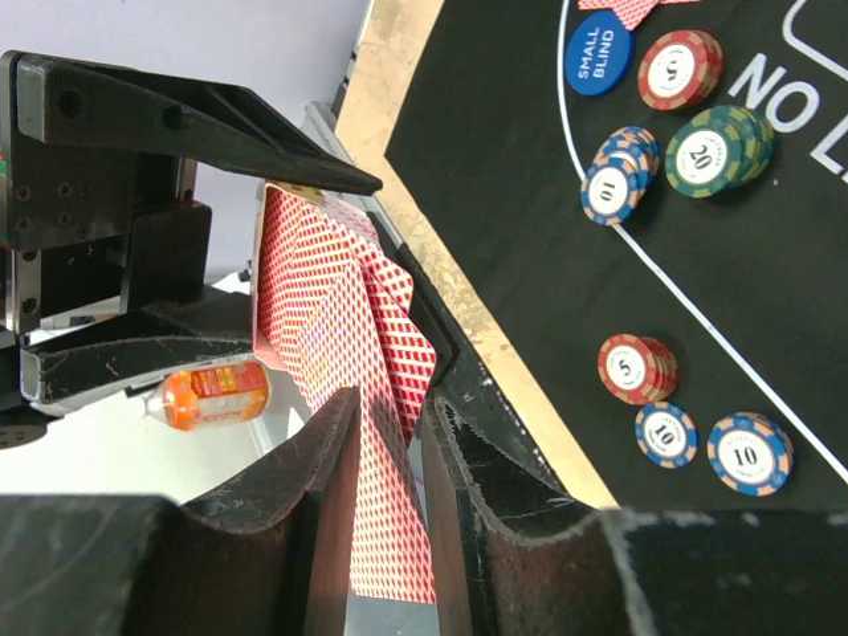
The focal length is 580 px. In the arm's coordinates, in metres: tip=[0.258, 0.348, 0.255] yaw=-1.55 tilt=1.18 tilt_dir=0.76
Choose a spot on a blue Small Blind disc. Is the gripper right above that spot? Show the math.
Blue Small Blind disc: pixel (598, 53)
Going straight down, the gripper lands at: (395, 425)
Gap right in the picture ≈ -0.117 m, ignoring height (the point only appears right of the landing spot because of the viewpoint)
Gap up in the picture ≈ 0.180 m
Picture right, in the arm's axes = (cos(yaw), sin(yaw)) = (cos(-1.55), sin(-1.55)) = (0.021, -1.000)
Picture up, in the arm's axes = (-sin(yaw), cos(yaw)) = (1.000, 0.021)
Move = gap right × picture right + gap up × picture up = -0.117 × (0.021, -1.000) + 0.180 × (1.000, 0.021) = (0.178, 0.121) m
Goal = tip + move = (0.258, 0.348) + (0.178, 0.121) = (0.436, 0.469) m
Distance to move = √(0.178² + 0.121²) = 0.215 m
Lined up (within 0.02 m)? 0.215 ≥ 0.02, so no
